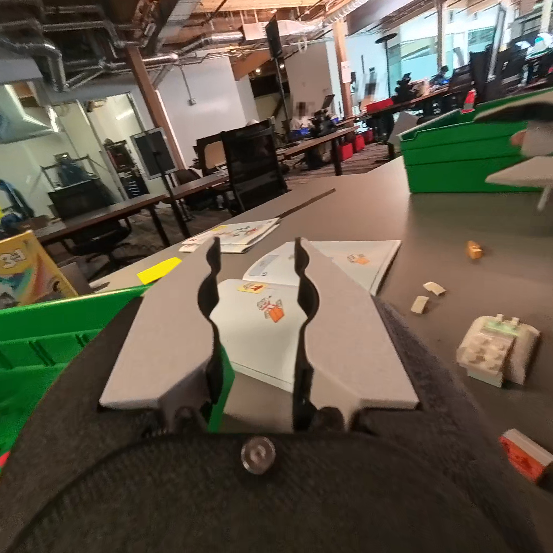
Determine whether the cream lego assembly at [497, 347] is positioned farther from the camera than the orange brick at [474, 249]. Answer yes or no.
no
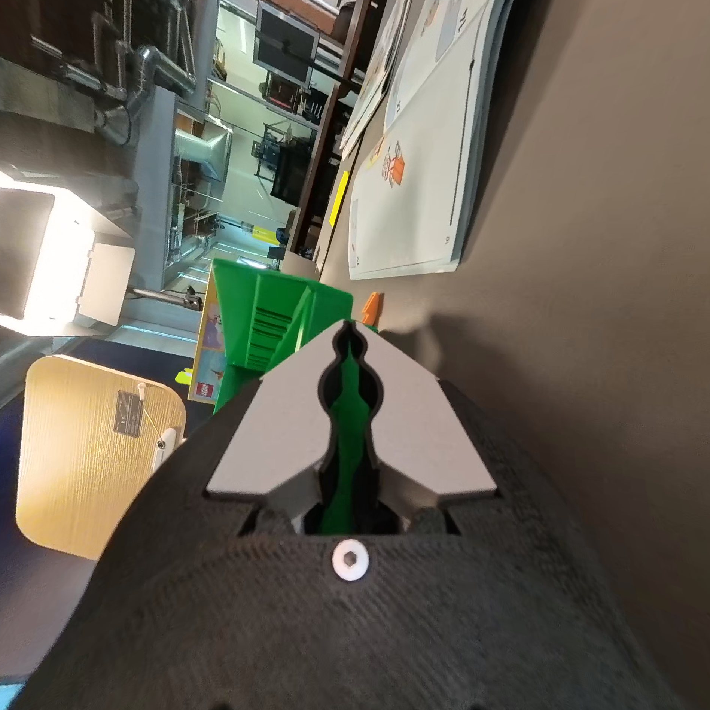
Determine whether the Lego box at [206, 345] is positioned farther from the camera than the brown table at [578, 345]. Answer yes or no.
yes
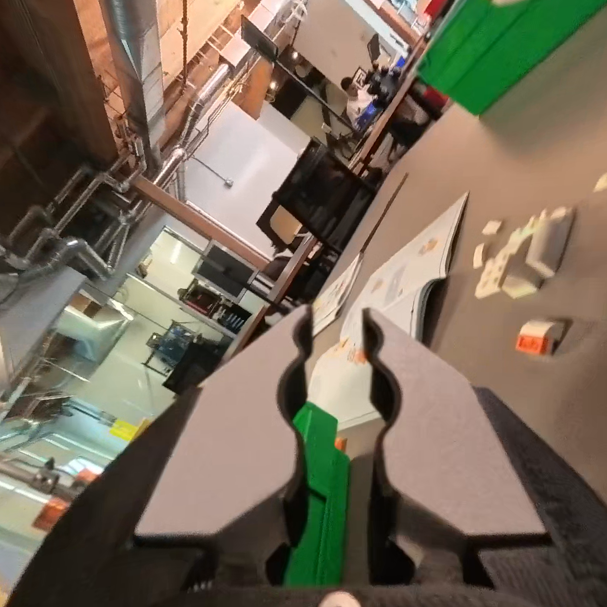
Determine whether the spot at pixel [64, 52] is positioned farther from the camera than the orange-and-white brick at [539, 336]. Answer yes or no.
yes
